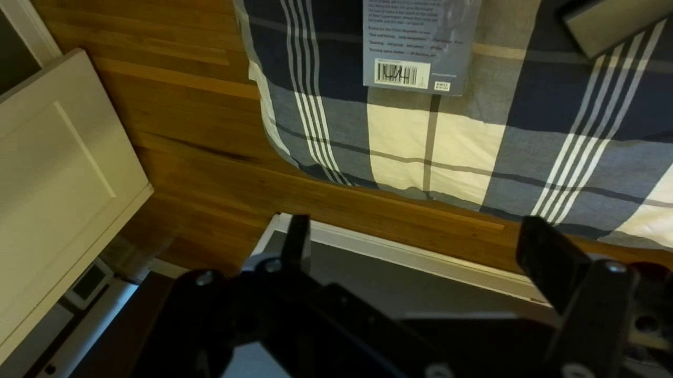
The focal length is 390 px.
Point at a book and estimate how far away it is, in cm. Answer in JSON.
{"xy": [418, 50], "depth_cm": 39.5}
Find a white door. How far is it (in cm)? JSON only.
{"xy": [63, 174], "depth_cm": 167.4}
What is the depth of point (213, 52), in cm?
137.4
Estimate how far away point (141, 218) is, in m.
2.762
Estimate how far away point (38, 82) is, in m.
1.437
